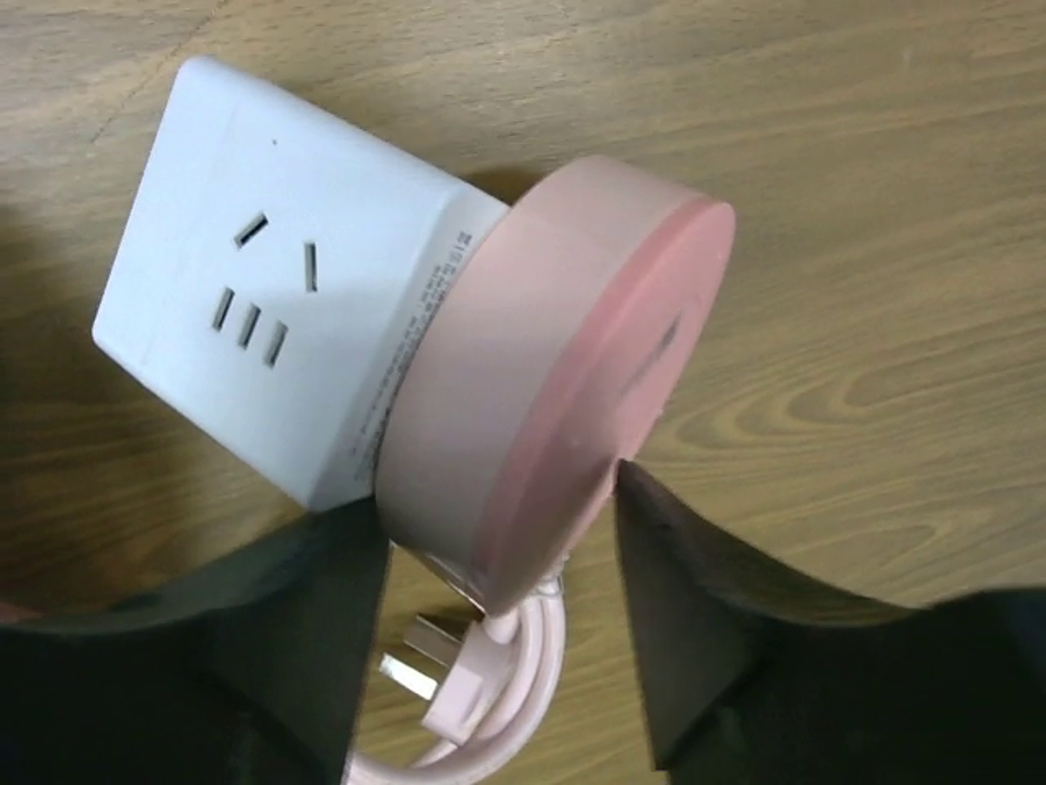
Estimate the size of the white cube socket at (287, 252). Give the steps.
Real size ≈ 5.6 cm
Edges: (201, 428), (350, 126)
Size in the image = sqrt((350 - 201)^2 + (428 - 126)^2) = 337 px
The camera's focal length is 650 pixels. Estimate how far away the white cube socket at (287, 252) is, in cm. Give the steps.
Distance = focal length * real size / size in the image = 650 * 5.6 / 337 = 10.8 cm
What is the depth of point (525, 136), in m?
0.170
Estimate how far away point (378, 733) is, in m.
0.235
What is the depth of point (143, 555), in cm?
18.6
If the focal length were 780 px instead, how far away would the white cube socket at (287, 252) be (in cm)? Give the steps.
Distance = focal length * real size / size in the image = 780 * 5.6 / 337 = 13.0 cm
